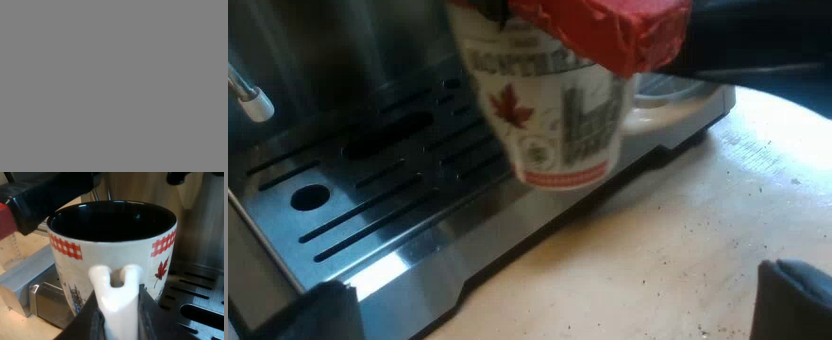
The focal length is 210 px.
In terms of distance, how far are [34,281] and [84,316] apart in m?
0.26

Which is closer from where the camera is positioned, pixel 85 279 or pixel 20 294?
pixel 85 279

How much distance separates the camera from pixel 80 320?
79 mm

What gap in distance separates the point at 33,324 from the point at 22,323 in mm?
19

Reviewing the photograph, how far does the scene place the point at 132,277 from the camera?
0.362ft

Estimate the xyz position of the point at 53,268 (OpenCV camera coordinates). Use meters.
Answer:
(-0.096, 0.014, 0.338)

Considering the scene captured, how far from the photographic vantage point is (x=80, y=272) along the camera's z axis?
124 millimetres

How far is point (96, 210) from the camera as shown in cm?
19.4

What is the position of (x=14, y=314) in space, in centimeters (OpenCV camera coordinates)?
(-15.6, 8.6, 33.5)

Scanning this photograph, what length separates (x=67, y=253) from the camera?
0.12m

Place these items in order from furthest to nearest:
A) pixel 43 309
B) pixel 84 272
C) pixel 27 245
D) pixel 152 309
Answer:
pixel 27 245
pixel 43 309
pixel 84 272
pixel 152 309

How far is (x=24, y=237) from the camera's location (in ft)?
1.92

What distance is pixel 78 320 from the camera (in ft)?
0.26

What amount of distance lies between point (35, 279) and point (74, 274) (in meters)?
0.21

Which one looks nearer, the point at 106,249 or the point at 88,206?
the point at 106,249

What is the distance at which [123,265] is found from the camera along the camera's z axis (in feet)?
0.39

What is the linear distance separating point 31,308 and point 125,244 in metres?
0.26

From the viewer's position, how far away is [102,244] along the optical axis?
110mm

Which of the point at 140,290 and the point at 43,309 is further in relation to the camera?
the point at 43,309

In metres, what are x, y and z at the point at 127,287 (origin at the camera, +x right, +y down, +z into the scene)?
(0.006, 0.013, 0.104)

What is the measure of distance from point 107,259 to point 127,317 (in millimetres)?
34

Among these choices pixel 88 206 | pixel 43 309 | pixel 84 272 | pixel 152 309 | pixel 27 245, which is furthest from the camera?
pixel 27 245
